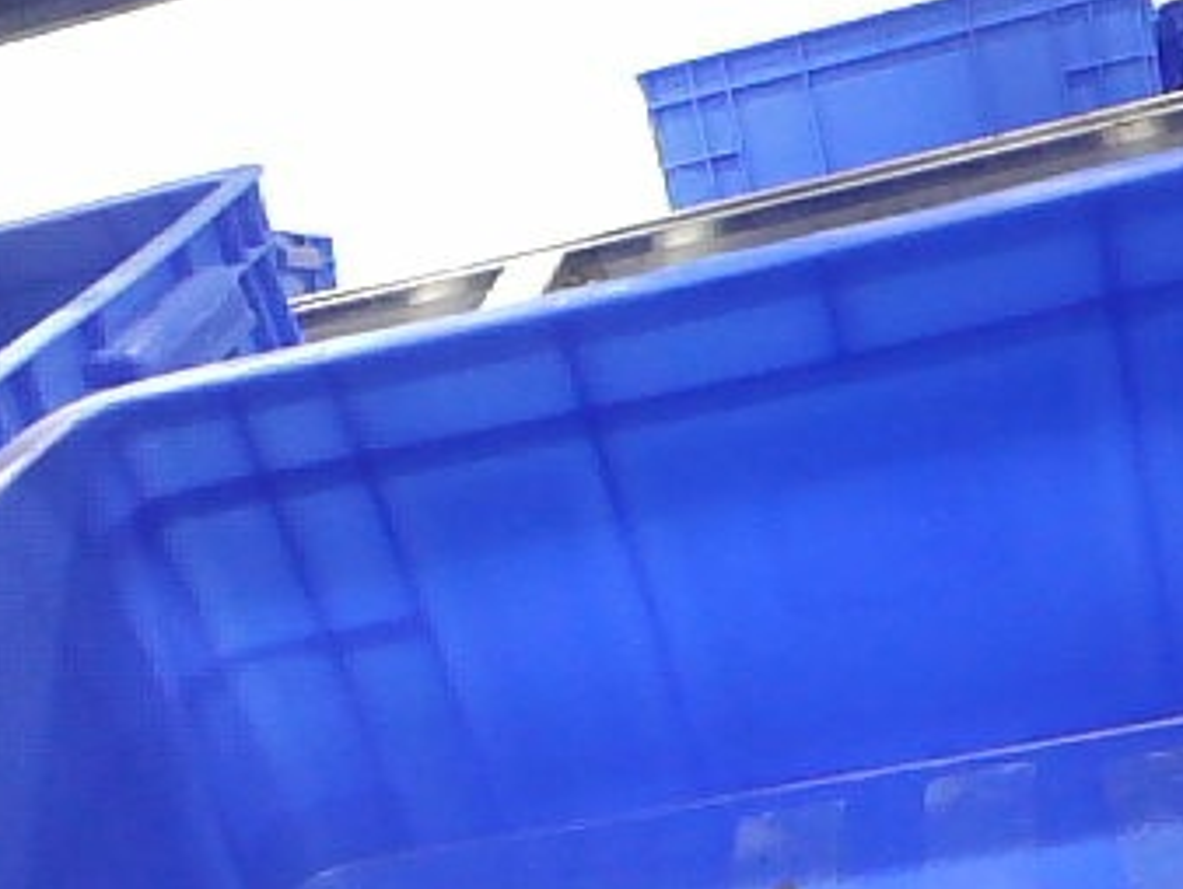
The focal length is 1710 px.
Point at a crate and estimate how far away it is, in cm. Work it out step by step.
Position in the image: (1044, 47)
Edge pixels: (660, 143), (1152, 20)
Size in the image = √((1152 - 660)² + (143 - 20)²) = 507 px
Real size ≈ 37.4 cm
Distance from the camera = focal length · real size / size in the image = 1710 · 37.4 / 507 = 126.1 cm
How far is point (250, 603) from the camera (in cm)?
47.6
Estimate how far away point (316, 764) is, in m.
0.497
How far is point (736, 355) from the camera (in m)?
0.434
